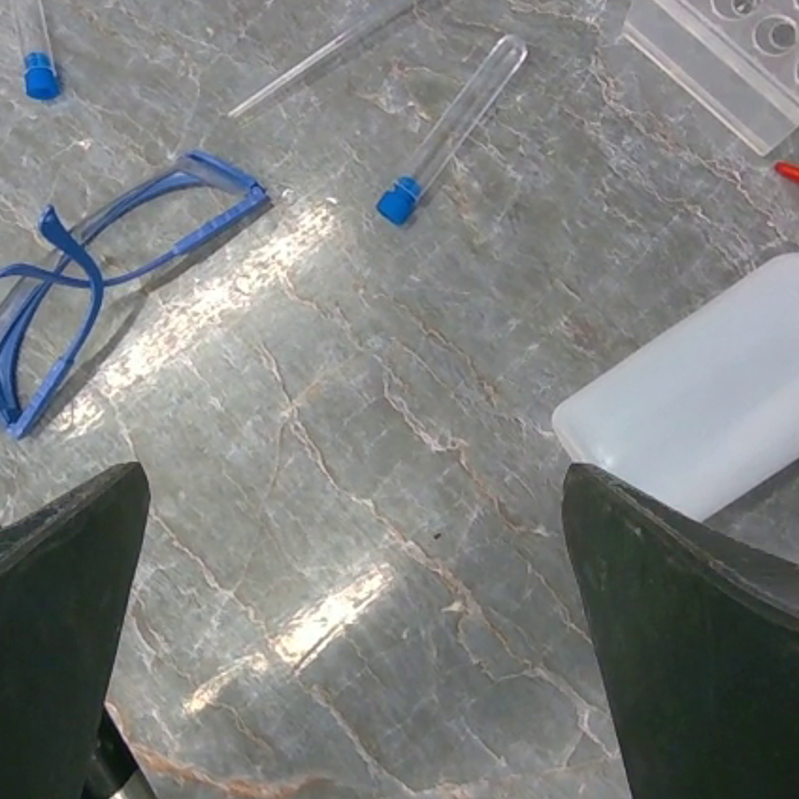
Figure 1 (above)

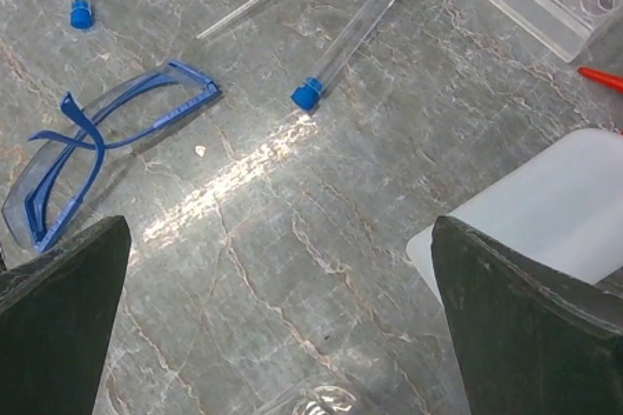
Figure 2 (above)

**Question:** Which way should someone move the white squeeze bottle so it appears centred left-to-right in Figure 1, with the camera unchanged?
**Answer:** left

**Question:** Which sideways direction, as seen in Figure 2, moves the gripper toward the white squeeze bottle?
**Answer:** right

